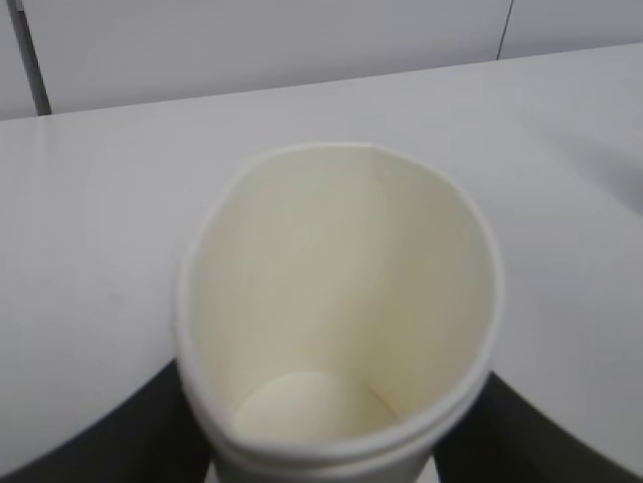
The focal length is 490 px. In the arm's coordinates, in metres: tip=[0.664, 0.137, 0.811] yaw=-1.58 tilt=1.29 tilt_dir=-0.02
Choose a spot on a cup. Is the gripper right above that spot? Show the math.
Cup: pixel (343, 292)
Spot straight below the gripper: (322, 449)
Gap right in the image ≈ 0.004 m
Gap up in the image ≈ 0.026 m
Image right, in the arm's axes = (cos(yaw), sin(yaw)) = (cos(-1.58), sin(-1.58)) = (-0.009, -1.000)
Image up, in the arm's axes = (-sin(yaw), cos(yaw)) = (1.000, -0.009)
Move = gap right * image right + gap up * image up = 0.004 * (-0.009, -1.000) + 0.026 * (1.000, -0.009) = (0.026, -0.004) m
Target = tip + move = (0.664, 0.137) + (0.026, -0.004) = (0.690, 0.133) m
Distance to move = sqrt(0.026^2 + (-0.004)^2) = 0.026 m
Lined up (within 0.02 m)? 0.026 >= 0.02, so no
